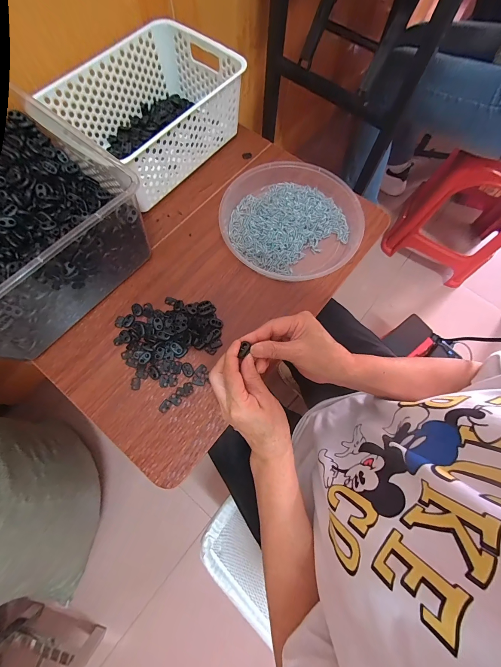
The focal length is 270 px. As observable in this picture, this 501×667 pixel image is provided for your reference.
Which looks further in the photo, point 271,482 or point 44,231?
point 44,231

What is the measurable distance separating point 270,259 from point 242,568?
538 millimetres

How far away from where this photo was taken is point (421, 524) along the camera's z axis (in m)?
0.191

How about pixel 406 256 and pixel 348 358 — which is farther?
pixel 406 256

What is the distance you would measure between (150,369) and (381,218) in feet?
1.557

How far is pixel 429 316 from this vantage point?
110.1 cm

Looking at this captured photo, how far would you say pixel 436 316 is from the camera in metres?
1.094

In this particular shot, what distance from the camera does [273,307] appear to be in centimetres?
44.3

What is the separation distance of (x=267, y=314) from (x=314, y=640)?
0.356 metres

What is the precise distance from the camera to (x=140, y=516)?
82.5cm

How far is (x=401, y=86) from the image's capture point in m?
0.818

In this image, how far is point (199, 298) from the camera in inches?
17.34

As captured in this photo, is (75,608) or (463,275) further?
(463,275)

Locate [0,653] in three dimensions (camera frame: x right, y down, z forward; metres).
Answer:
(-0.555, 0.710, 0.609)

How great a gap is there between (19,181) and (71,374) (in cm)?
28.3

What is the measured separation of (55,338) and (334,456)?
42.1 cm

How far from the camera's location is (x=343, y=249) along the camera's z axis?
47.9 centimetres

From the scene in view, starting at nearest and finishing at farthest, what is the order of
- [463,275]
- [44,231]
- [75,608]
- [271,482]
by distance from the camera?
[271,482]
[44,231]
[75,608]
[463,275]

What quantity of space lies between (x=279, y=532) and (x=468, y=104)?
38.04 inches

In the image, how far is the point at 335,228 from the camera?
0.486m

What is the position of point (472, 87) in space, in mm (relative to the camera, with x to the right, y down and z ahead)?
(514, -570, 636)

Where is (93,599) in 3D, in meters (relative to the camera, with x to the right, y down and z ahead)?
(-0.427, 0.724, 0.746)

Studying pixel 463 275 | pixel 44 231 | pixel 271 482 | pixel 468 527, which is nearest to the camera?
pixel 468 527
